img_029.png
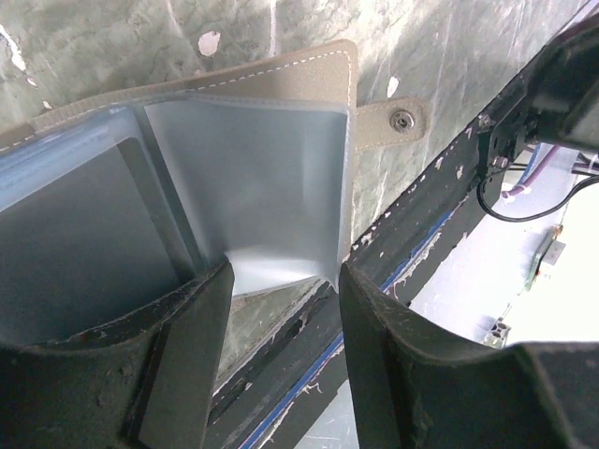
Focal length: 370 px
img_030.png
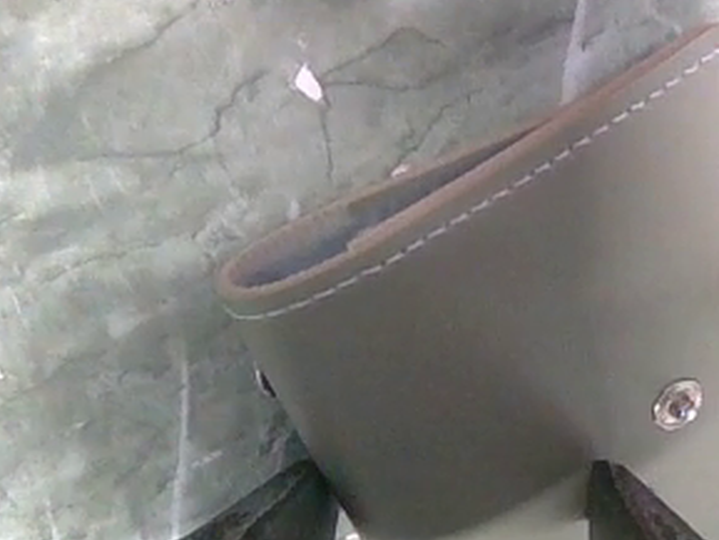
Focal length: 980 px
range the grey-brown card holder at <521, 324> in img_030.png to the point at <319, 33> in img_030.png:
1.8 inches
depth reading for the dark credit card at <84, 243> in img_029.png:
4.0 inches
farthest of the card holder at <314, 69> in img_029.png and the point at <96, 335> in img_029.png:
The card holder at <314, 69> in img_029.png
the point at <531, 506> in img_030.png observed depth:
5.7 inches
